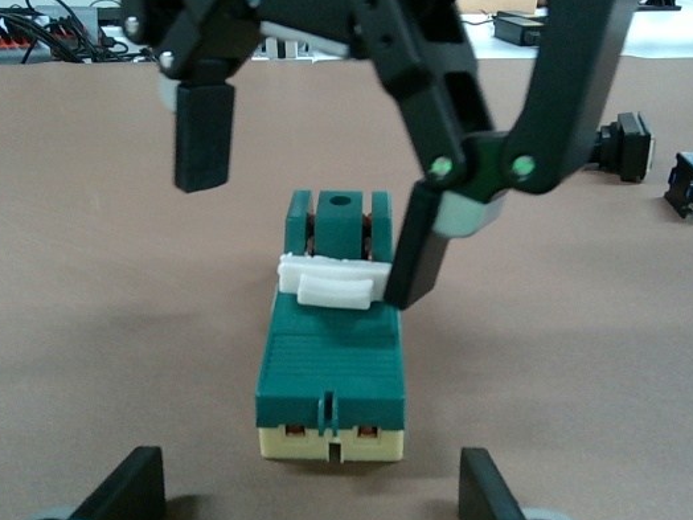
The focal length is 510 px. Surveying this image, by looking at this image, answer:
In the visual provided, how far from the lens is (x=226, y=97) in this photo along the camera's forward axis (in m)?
0.19

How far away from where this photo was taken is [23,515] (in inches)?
5.51

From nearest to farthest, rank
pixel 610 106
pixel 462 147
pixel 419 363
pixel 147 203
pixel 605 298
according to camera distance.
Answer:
1. pixel 462 147
2. pixel 419 363
3. pixel 605 298
4. pixel 147 203
5. pixel 610 106

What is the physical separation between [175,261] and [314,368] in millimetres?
137

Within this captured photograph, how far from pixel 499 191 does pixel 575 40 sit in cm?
3.6

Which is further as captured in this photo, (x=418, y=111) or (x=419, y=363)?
(x=419, y=363)

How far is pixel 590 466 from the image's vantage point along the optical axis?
0.15 m

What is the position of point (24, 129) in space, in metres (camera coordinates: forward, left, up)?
(0.445, 0.279, 0.113)

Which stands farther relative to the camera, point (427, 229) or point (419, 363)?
point (419, 363)

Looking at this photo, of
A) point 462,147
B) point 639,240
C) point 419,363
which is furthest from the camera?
point 639,240

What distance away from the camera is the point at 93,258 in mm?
261

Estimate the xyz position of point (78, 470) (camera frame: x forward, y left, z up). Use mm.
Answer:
(153, 82, -65)

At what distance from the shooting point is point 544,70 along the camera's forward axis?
0.380 feet

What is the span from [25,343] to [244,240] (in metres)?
0.11

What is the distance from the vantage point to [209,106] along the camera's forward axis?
182 mm

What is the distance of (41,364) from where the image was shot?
0.633 feet

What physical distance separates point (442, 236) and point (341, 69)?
547 millimetres

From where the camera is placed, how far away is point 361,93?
54.1 cm

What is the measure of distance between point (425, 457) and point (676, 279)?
16.8 centimetres

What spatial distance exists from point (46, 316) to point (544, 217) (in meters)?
0.26

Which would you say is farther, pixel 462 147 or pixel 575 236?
pixel 575 236

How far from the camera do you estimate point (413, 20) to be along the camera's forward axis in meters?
0.13

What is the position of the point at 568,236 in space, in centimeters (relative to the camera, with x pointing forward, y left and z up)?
(28.1, -12.1, 1.3)
